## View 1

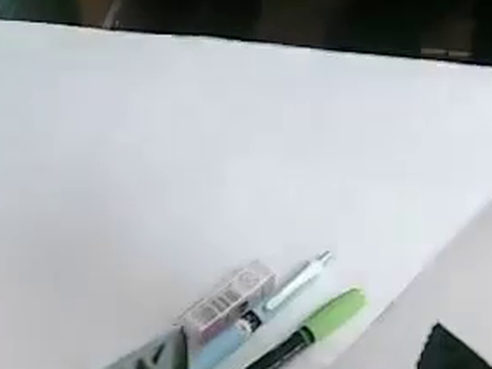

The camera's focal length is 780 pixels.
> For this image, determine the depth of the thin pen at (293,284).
431 millimeters
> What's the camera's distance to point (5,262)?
452 millimeters
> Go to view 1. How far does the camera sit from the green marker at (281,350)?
402 millimeters
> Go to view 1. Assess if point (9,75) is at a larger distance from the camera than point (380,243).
Yes
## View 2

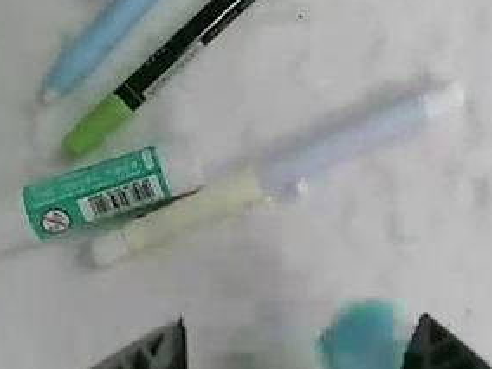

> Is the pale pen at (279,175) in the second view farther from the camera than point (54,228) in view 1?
No
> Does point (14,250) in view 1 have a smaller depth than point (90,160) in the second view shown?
No
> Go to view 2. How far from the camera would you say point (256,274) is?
282 millimeters
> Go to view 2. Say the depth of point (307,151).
279 millimeters
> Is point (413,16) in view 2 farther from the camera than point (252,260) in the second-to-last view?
No
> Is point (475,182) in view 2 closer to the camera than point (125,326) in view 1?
Yes
